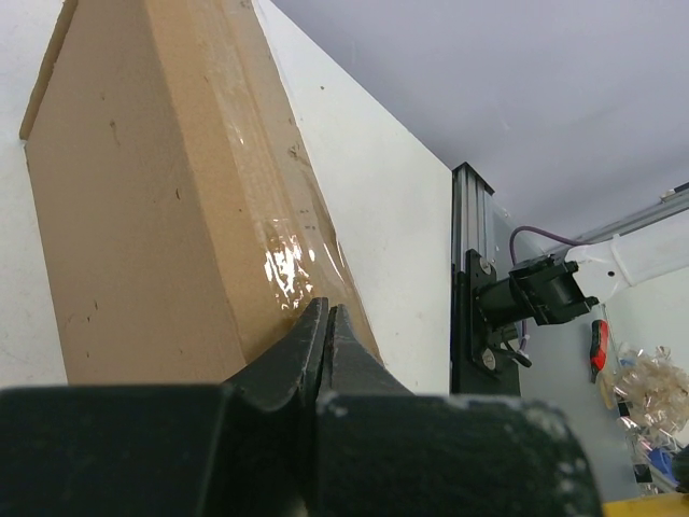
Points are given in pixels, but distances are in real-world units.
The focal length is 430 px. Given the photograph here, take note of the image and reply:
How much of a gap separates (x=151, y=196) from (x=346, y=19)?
594 millimetres

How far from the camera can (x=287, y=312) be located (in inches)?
5.56

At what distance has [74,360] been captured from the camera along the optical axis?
23.7 centimetres

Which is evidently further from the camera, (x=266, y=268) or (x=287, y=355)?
(x=266, y=268)

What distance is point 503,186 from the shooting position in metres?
0.815

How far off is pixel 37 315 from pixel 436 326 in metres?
0.408

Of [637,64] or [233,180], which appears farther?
[637,64]

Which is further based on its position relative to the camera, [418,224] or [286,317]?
[418,224]

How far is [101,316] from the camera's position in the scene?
202 mm

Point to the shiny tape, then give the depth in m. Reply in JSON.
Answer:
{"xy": [285, 259], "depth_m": 0.152}

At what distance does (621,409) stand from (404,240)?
0.609m

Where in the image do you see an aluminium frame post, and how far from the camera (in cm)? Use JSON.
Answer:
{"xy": [472, 280], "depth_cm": 61.6}

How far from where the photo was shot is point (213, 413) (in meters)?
0.034

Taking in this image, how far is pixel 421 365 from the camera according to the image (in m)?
0.475

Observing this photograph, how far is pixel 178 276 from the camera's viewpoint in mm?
147

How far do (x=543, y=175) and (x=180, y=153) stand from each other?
77.9 centimetres

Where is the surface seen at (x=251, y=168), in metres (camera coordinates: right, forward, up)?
(-0.033, 0.155, 0.035)

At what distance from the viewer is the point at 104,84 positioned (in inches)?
7.06

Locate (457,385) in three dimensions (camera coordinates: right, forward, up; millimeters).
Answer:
(137, 504, -145)
